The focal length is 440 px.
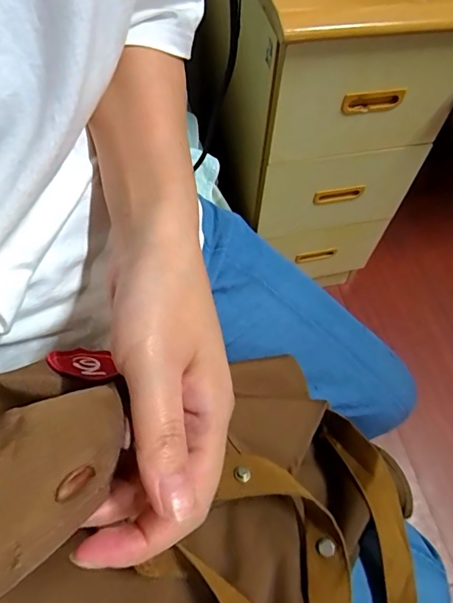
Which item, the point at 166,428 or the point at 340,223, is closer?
the point at 166,428

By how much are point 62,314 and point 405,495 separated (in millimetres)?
293

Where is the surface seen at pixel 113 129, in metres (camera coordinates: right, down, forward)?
(-0.068, -0.106, 0.260)

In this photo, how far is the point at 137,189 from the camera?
23.6 cm

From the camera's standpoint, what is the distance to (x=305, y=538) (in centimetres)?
33.5

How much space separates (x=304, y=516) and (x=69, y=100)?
30.9cm

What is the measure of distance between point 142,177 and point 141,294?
79mm

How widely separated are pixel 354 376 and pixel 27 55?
1.462 feet

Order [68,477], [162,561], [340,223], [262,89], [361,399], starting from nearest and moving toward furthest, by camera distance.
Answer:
1. [68,477]
2. [162,561]
3. [361,399]
4. [262,89]
5. [340,223]

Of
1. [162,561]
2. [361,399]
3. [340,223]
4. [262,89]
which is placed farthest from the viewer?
[340,223]

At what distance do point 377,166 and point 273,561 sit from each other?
2.199 feet

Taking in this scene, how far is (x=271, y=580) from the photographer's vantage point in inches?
12.58

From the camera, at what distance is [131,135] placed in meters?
0.25

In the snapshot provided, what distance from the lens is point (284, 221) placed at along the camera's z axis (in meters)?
0.88

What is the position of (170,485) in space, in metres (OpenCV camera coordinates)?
(-0.019, 0.065, 0.177)

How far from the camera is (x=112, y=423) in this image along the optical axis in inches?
7.38

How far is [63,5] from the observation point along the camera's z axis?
16.5 cm

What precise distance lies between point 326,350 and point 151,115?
1.097 ft

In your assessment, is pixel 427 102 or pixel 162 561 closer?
pixel 162 561

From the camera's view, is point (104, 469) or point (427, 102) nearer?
point (104, 469)

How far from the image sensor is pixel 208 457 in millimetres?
202

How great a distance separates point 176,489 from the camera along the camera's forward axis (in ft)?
0.58

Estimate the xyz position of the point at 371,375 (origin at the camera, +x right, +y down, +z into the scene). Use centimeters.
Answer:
(16.7, 8.0, 51.4)
